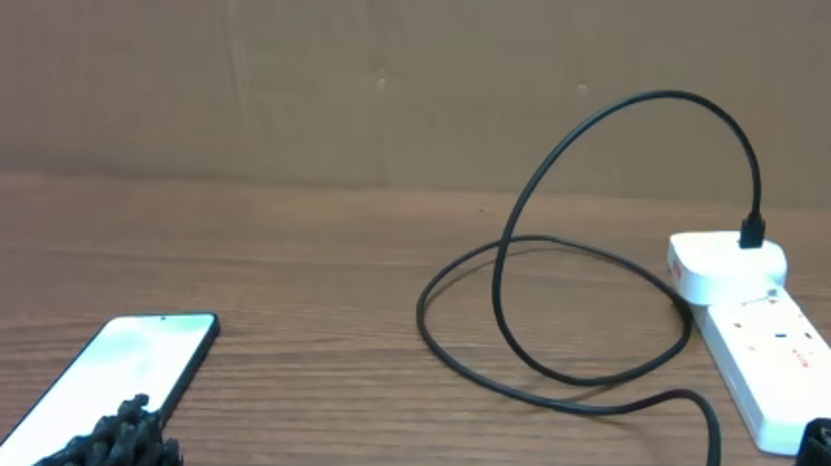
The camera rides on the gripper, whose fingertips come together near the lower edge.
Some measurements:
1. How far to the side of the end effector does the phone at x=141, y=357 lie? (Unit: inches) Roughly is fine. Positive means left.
+9
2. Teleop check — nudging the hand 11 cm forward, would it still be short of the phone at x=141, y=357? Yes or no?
yes
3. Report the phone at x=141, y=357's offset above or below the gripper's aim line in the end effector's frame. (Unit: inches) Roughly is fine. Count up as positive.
-7
